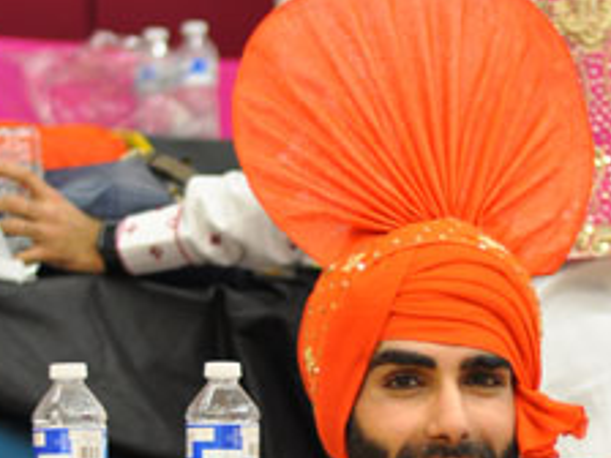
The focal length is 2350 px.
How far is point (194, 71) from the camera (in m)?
4.820
